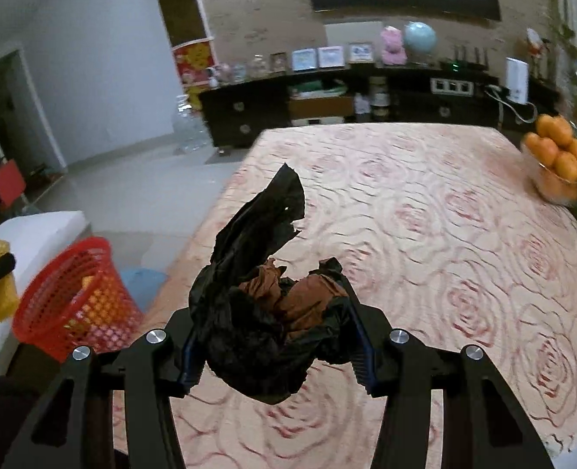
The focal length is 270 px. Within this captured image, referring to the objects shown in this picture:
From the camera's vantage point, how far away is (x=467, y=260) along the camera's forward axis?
0.865 feet

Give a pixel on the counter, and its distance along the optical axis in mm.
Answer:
(454, 240), 291 mm

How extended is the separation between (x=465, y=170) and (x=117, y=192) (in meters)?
1.986

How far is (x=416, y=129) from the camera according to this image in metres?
0.549

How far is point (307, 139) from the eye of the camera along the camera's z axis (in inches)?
23.07

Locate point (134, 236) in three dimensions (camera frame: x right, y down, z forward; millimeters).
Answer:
(-750, 16, 1152)

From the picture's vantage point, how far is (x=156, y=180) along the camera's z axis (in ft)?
5.217

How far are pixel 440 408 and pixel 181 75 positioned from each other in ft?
7.240

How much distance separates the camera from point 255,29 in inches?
53.76

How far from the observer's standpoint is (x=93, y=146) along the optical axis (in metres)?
2.305

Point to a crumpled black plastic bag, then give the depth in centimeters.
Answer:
(250, 317), 8.4 centimeters

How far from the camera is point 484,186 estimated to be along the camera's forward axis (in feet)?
1.162

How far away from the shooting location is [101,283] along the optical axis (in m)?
0.254

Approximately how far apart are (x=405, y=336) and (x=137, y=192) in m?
1.798

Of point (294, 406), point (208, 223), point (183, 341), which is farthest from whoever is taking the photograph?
point (208, 223)

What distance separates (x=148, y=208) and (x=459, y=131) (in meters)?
1.446

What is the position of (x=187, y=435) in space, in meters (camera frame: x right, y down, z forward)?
(-0.087, 0.180, 0.175)

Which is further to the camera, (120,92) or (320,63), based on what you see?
(120,92)

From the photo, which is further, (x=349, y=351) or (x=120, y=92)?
(x=120, y=92)
